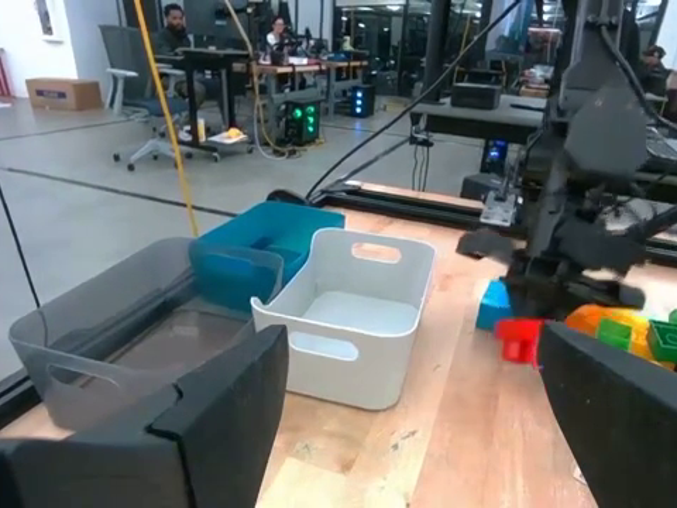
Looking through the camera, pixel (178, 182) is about 377.7 cm away.
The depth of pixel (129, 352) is 44.4 cm.
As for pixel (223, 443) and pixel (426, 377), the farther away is pixel (426, 377).
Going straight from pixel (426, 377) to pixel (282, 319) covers 15.5 cm.
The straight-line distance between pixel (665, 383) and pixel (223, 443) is 7.1 cm.
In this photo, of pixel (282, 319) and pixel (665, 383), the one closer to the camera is pixel (665, 383).
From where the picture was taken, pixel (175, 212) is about 319.8 cm away.
